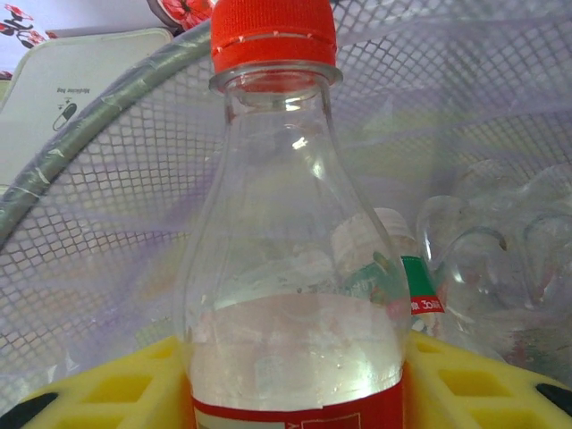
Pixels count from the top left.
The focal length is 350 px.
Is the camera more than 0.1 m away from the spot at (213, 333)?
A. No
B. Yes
A. No
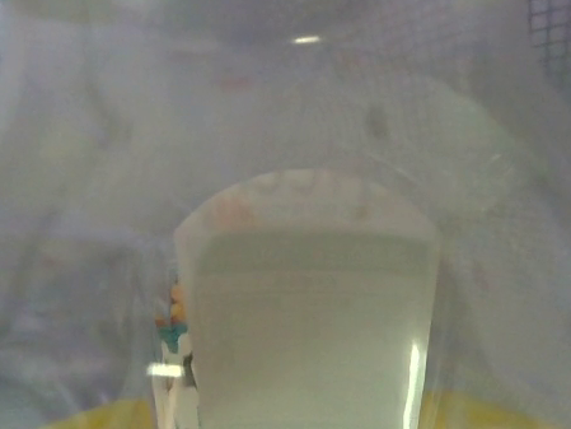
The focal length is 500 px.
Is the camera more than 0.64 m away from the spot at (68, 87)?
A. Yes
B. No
B. No
